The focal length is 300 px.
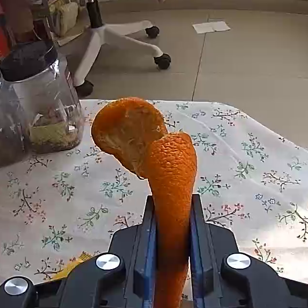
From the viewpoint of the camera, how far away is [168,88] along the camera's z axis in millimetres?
1020

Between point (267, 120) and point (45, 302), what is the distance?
0.865 metres

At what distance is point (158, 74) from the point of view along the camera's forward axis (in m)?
1.092

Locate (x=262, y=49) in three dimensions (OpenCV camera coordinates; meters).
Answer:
(0.455, -0.439, 1.143)

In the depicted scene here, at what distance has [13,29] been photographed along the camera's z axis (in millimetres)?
1007

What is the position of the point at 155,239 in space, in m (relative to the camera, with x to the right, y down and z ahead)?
(0.000, 0.028, 0.095)

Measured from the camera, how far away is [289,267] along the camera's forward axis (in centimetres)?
27.7

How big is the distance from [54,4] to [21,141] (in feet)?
4.303

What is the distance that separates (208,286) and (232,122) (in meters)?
0.415

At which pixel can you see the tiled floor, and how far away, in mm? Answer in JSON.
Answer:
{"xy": [295, 88], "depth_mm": 929}

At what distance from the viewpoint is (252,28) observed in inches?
51.39

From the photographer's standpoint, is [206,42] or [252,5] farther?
[252,5]

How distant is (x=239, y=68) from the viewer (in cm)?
105.8

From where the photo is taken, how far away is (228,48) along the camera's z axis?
1174 millimetres

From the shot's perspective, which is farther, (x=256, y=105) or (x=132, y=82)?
(x=132, y=82)

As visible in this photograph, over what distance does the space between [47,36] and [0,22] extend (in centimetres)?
29.6

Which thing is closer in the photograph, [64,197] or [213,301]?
[213,301]

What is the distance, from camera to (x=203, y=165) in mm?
405
